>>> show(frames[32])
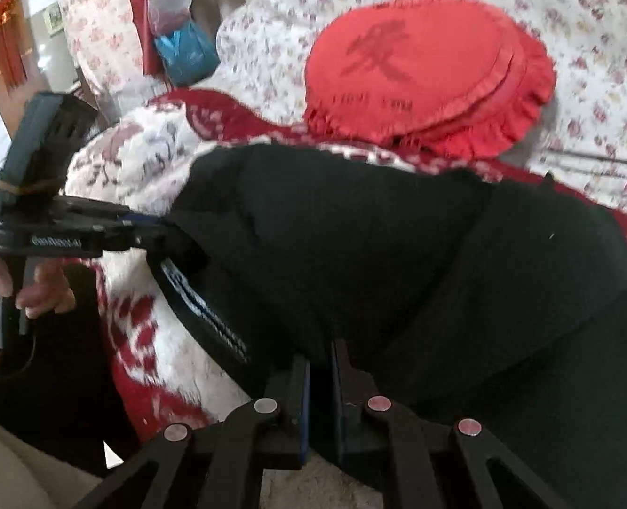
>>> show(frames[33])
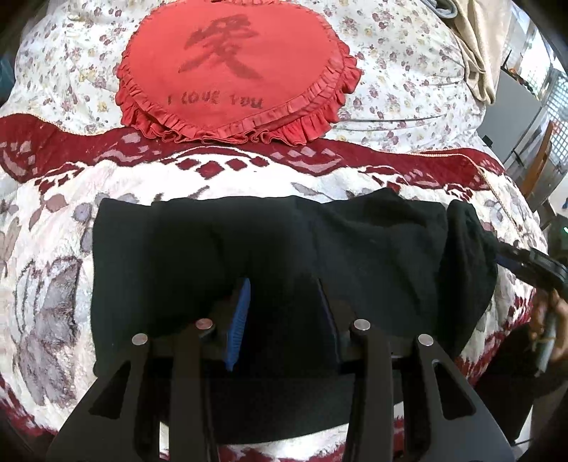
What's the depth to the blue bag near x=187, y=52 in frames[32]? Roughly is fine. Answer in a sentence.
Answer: The camera is separated from the blue bag near x=187, y=52 in frames[32] by 84 cm.
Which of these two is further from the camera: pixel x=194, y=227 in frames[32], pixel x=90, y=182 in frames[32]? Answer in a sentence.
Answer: Of pixel x=194, y=227 in frames[32] and pixel x=90, y=182 in frames[32], the one with the larger depth is pixel x=90, y=182 in frames[32].
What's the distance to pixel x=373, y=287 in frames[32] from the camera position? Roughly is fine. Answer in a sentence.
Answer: The distance between the camera and pixel x=373, y=287 in frames[32] comes out to 13 cm.
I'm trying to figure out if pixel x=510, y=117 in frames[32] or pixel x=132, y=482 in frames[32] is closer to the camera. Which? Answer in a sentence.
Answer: From the camera's viewpoint, the closer of pixel x=510, y=117 in frames[32] and pixel x=132, y=482 in frames[32] is pixel x=132, y=482 in frames[32].
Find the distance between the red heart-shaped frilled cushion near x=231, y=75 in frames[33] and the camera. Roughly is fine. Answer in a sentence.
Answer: The red heart-shaped frilled cushion near x=231, y=75 in frames[33] sits 23 cm from the camera.
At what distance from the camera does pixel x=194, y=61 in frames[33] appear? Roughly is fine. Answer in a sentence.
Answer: Measured from the camera, pixel x=194, y=61 in frames[33] is 21 cm away.
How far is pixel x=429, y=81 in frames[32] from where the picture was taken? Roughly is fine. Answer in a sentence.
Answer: Seen from the camera, pixel x=429, y=81 in frames[32] lies at a depth of 30 cm.
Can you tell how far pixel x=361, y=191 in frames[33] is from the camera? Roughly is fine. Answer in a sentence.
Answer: Looking through the camera, pixel x=361, y=191 in frames[33] is about 26 cm away.
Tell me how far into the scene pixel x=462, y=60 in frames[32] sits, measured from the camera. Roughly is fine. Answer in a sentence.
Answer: The camera sees pixel x=462, y=60 in frames[32] at a depth of 27 cm.
